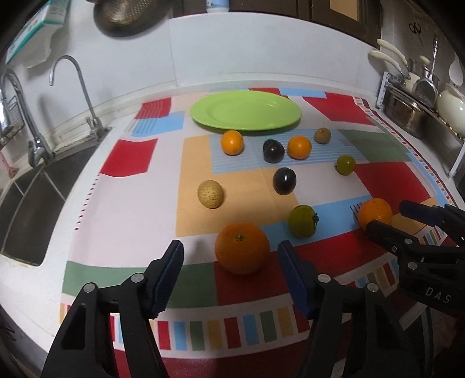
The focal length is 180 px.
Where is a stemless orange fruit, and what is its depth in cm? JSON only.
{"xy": [231, 139], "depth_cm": 22.2}
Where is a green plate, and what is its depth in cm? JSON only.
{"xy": [246, 110], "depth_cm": 33.1}
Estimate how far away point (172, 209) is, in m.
0.181
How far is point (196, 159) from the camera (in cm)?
23.6
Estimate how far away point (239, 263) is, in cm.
11.7
